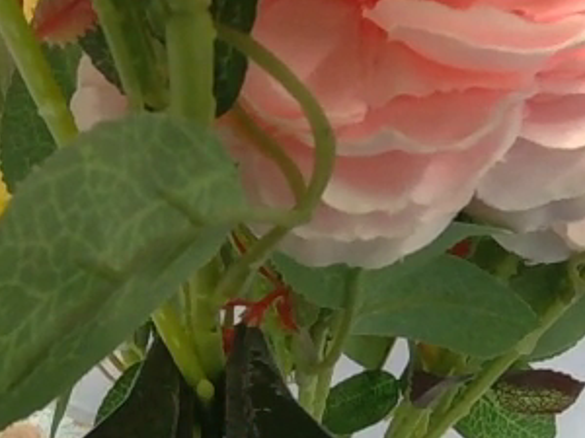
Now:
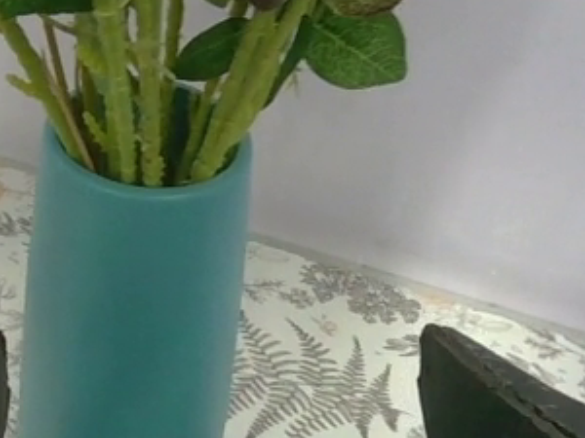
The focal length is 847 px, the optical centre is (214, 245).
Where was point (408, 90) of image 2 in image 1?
hidden
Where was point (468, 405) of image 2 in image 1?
on the gripper
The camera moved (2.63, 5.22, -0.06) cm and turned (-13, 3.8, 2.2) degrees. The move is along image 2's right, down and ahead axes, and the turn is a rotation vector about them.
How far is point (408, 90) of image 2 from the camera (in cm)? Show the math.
In image 1: hidden, so can't triangulate
Depth by eye ≈ 50.1 cm
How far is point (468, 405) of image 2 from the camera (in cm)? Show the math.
In image 1: it moves with the camera, so can't triangulate
Depth by eye ≈ 12.1 cm
